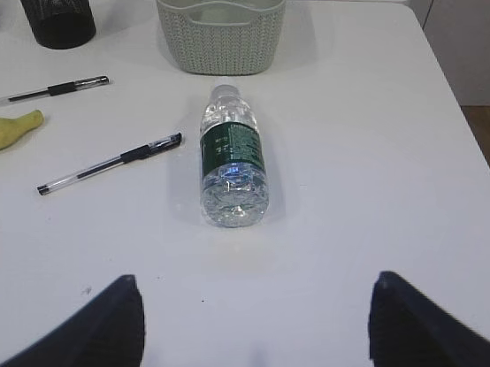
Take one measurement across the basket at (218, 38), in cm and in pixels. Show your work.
Real span ≈ 13.3 cm
Edges: (165, 37), (279, 37)
Apparent span = 279 − 165 = 114 px
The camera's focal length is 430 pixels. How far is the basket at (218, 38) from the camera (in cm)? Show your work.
Depth = focal length × real span / apparent span = 430 × 13.3 / 114 = 50.2 cm
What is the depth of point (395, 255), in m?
0.385
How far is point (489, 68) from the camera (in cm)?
153.9
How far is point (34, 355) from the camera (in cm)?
7.9
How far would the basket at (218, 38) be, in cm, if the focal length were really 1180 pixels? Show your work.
Depth = focal length × real span / apparent span = 1180 × 13.3 / 114 = 137.7 cm
